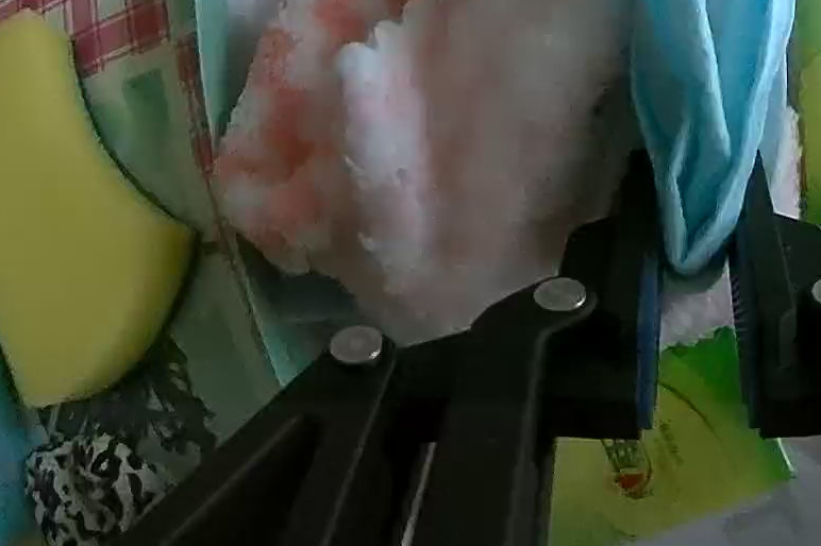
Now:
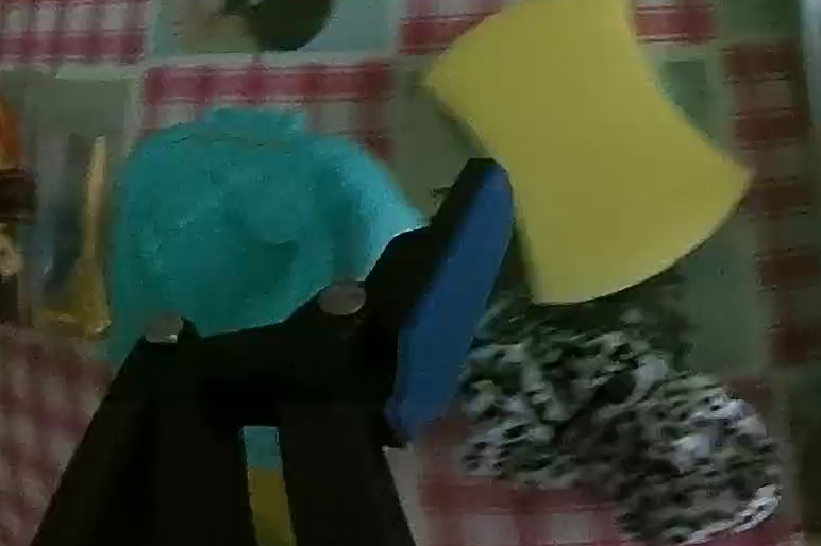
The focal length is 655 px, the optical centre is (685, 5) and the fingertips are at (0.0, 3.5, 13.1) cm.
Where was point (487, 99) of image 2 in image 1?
out of view
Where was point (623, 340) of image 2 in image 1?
[117, 442]
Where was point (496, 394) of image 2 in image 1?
[47, 506]
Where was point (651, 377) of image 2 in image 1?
[147, 484]
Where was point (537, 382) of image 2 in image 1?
[69, 492]
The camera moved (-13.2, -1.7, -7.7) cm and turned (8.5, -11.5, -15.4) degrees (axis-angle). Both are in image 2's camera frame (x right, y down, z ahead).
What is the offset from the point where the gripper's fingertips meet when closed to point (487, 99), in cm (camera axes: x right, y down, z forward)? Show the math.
In image 1: out of view, so can't triangulate
Depth ≈ 19.7 cm
Right of the camera ≈ -6.2 cm
Down from the camera ≈ 3.0 cm
Offset = (right, down, depth) − fingertips = (-6.2, 3.0, 19.7) − (0.0, 3.5, 13.1) = (-6.2, -0.5, 6.6) cm
Between the fingers? no
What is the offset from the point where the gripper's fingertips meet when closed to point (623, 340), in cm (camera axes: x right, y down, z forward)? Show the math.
In image 1: (117, 442)
Lens distortion: too large to triangulate
Depth ≈ 17.5 cm
Right of the camera ≈ -1.8 cm
Down from the camera ≈ 9.9 cm
Offset = (right, down, depth) − fingertips = (-1.8, 9.9, 17.5) − (0.0, 3.5, 13.1) = (-1.8, 6.4, 4.4) cm
Between the fingers? no
